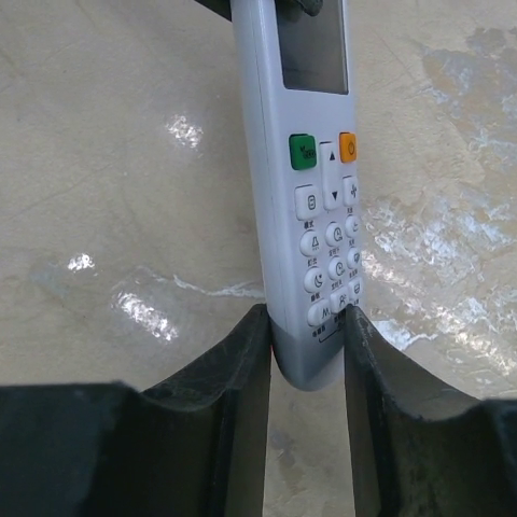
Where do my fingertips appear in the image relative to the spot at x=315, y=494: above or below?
above
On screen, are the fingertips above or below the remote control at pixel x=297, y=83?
below
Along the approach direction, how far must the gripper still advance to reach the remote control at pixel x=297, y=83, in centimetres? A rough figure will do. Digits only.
3
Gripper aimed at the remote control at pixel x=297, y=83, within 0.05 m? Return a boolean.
false
